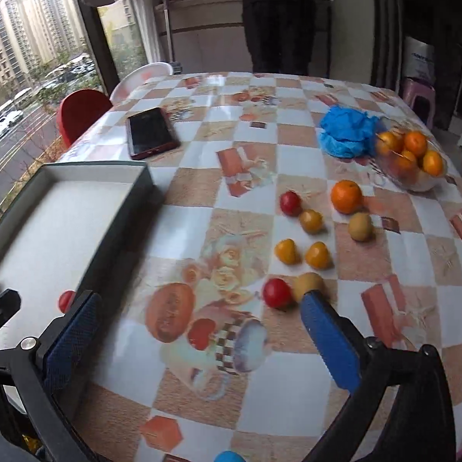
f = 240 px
**Question:** I need the width of the red fruit near <275, 292>. No need to be exact.
**Answer:** 2 cm

